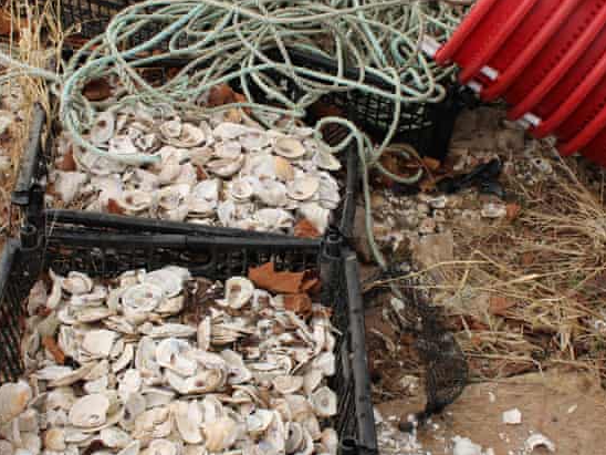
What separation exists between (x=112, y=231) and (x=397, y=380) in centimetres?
90

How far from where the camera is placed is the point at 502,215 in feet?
9.85

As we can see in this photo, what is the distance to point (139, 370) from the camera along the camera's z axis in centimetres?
214

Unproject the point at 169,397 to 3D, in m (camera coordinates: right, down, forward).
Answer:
(-0.32, 0.41, 2.10)

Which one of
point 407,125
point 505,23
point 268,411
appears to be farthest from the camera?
point 407,125

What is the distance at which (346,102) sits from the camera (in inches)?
118

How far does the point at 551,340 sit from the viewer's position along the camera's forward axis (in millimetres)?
2592

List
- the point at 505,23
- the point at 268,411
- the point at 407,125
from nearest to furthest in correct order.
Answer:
the point at 268,411 < the point at 505,23 < the point at 407,125

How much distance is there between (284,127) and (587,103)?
3.07 feet

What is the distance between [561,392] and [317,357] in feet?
2.38

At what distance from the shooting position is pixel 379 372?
97.1 inches

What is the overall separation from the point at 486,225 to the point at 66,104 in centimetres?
141

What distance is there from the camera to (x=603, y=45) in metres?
2.55

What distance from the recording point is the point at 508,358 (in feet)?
8.29

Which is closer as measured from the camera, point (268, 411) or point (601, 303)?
point (268, 411)

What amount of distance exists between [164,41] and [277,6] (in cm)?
41

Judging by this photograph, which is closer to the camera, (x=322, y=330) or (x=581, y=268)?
(x=322, y=330)

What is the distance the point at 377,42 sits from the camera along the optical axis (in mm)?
2904

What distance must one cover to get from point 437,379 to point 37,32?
5.46ft

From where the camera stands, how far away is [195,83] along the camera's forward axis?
116 inches

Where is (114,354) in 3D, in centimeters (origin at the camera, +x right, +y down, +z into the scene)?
(-47, 32, 219)

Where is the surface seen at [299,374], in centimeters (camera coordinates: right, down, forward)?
(-1, 37, 220)
